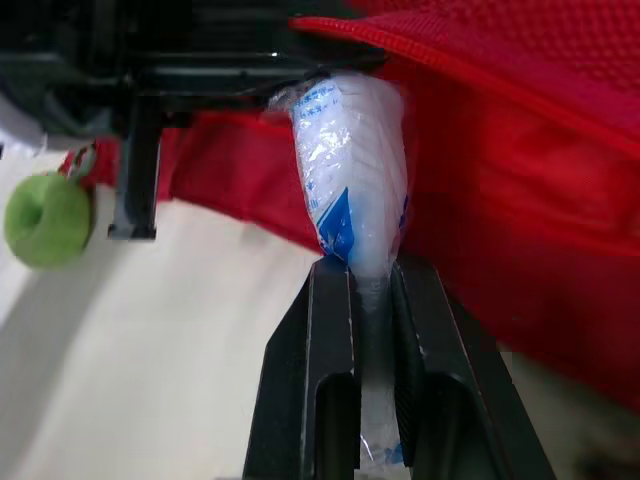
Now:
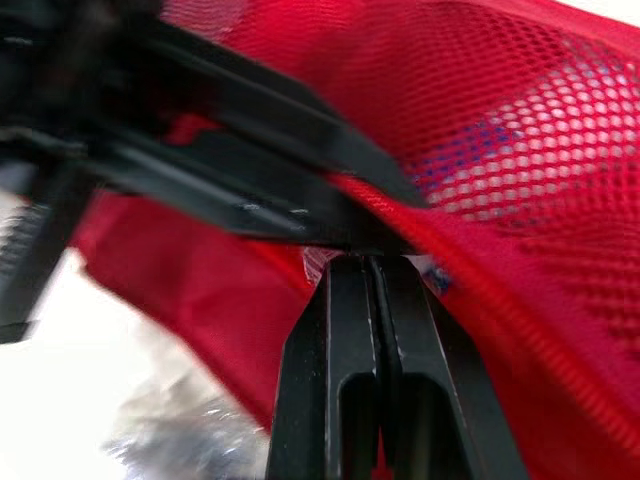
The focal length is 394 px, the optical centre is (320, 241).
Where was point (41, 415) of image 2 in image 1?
[208, 337]
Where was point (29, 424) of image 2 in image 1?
[202, 344]
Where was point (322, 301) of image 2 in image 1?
on the gripper
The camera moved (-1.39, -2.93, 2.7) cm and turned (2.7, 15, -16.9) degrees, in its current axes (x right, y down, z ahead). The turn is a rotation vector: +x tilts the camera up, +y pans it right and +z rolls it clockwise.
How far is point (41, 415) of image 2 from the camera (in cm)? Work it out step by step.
Match in image 1: (208, 337)
Lens distortion: small
Corrected for the turn = (208, 337) rotated by (-2.7, -15, 16.9) degrees = (53, 312)
Disparity in y = 312 - 415 = -103 px
Pixels from centre = 312 - 241 = 71 px
Depth = (focal length * move down - pixels from centre * move ahead) / disparity = (394 * (-2.93) - 71 * 2.7) / (-103) = (-1154.42 - 191.7) / (-103) = -1346.12 / (-103) = 13.1 cm
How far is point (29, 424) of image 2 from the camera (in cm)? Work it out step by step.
Match in image 1: (202, 344)
Lens distortion: small
Corrected for the turn = (202, 344) rotated by (-2.7, -15, 16.9) degrees = (43, 318)
Disparity in y = 318 - 424 = -106 px
Pixels from centre = 318 - 241 = 77 px
Depth = (focal length * move down - pixels from centre * move ahead) / disparity = (394 * (-2.93) - 77 * 2.7) / (-106) = (-1154.42 - 207.9) / (-106) = -1362.32 / (-106) = 12.9 cm
